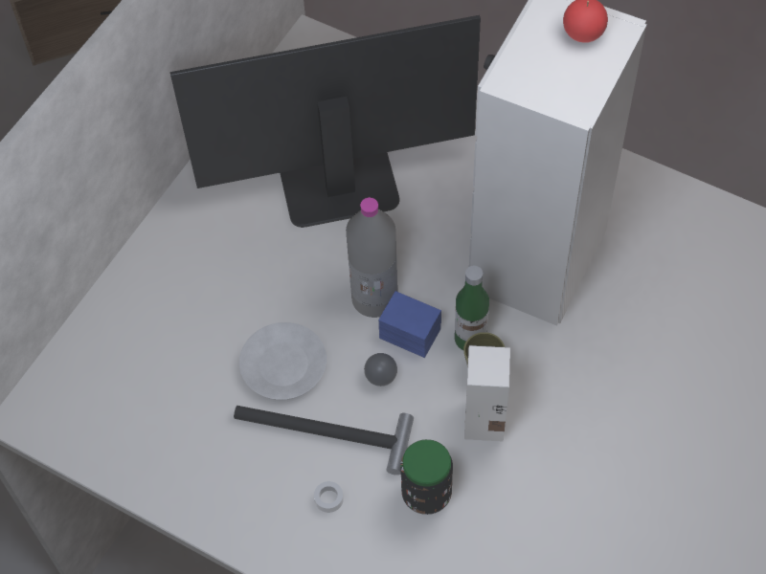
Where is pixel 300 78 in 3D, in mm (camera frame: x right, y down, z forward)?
(-147, -371, 2551)

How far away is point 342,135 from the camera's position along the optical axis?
8.769 ft

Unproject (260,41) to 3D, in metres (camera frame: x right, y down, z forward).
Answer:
(-0.252, -0.508, 2.966)

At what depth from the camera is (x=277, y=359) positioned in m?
2.654

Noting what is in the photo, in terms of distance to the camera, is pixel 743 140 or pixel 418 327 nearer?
pixel 418 327

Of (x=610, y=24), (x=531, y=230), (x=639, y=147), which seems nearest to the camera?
(x=610, y=24)

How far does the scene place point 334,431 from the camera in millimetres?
2552

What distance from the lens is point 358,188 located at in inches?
111.82

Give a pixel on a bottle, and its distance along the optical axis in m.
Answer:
(471,307), 2.527 m

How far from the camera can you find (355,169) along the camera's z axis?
2.865 metres

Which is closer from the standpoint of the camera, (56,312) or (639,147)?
(56,312)

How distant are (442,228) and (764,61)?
1.717 metres

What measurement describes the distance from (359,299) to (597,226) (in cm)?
45.8

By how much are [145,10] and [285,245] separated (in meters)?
0.547

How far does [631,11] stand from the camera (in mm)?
4217

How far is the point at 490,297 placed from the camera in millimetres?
2708

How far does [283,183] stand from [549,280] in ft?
1.982

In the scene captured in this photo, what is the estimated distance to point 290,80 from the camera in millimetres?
2550
